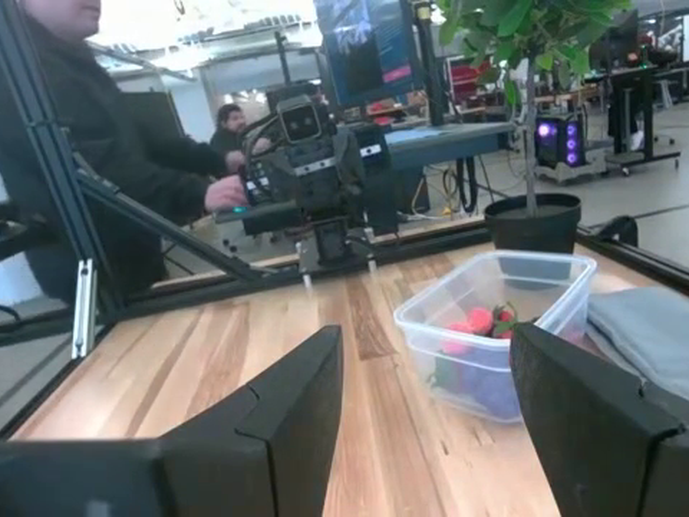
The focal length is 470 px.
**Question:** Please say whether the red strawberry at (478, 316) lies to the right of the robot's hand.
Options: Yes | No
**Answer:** Yes

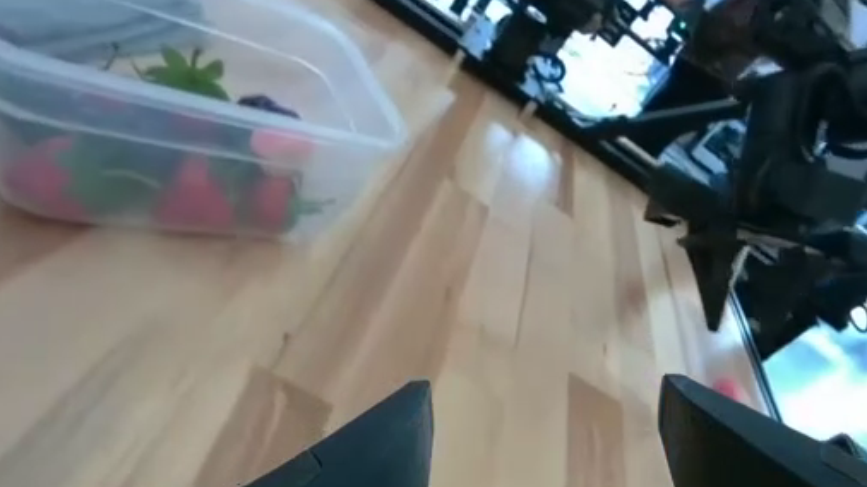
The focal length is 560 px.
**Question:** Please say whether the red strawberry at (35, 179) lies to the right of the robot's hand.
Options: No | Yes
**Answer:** No

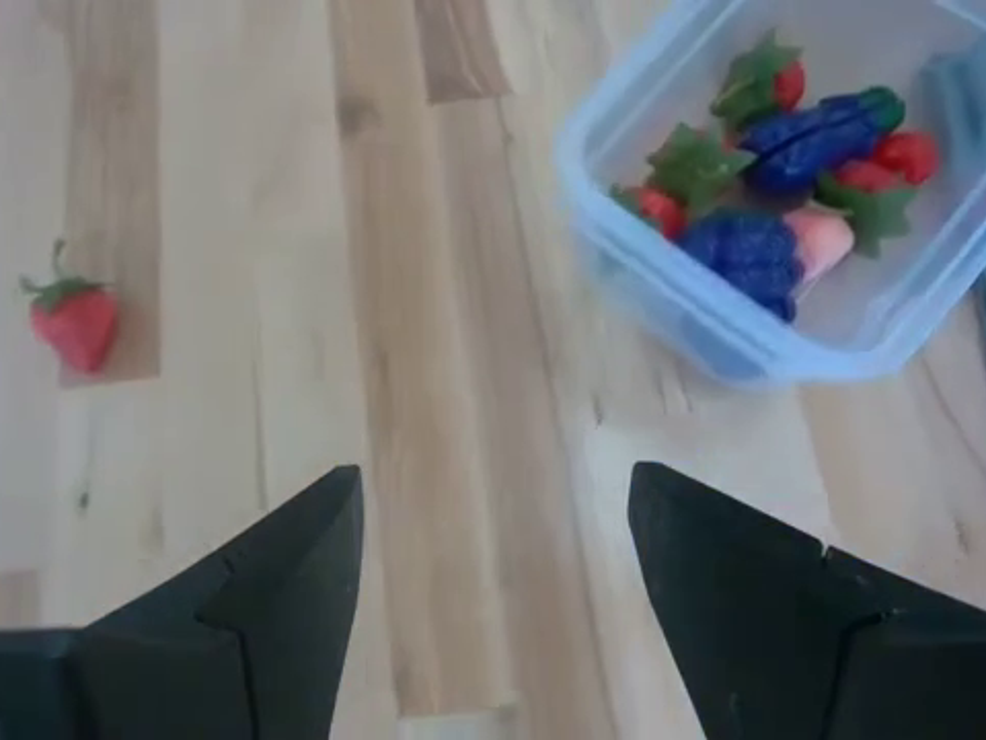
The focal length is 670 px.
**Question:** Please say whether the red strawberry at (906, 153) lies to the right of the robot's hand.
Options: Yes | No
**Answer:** Yes

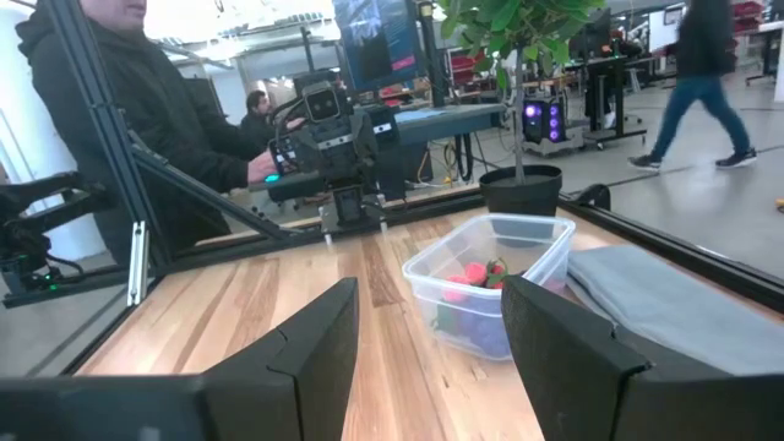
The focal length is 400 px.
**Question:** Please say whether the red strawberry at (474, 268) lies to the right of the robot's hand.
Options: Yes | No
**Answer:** Yes

